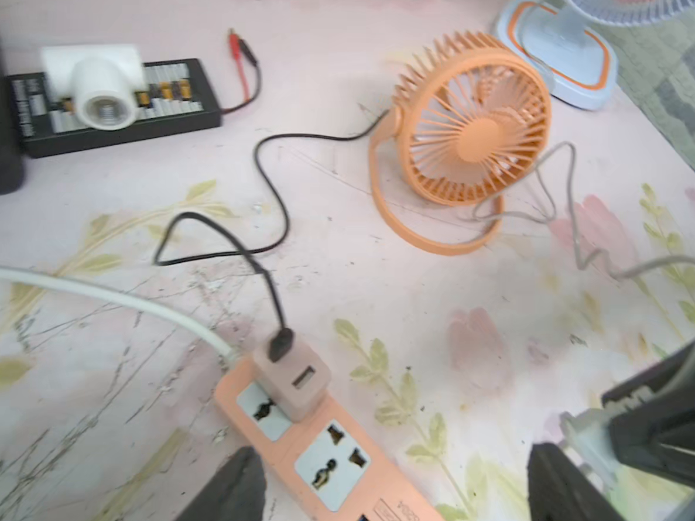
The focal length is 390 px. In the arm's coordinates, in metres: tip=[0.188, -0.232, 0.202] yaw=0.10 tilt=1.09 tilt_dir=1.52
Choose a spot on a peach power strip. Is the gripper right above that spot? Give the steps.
Peach power strip: pixel (351, 488)
Spot straight below the gripper: (321, 506)
Error right in the picture ≈ 0.017 m
Error up in the picture ≈ 0.008 m
Picture right, in the arm's axes = (cos(yaw), sin(yaw)) = (cos(0.10), sin(0.10)) = (0.995, 0.100)
Picture up, in the arm's axes = (-sin(yaw), cos(yaw)) = (-0.100, 0.995)
Move = error right * picture right + error up * picture up = 0.017 * (0.995, 0.100) + 0.008 * (-0.100, 0.995) = (0.016, 0.010) m
New position = tip + move = (0.188, -0.232) + (0.016, 0.010) = (0.204, -0.222) m
Distance to move = sqrt(0.016^2 + 0.010^2) = 0.019 m
Lined up (within 0.02 m)? 0.019 < 0.02, so yes
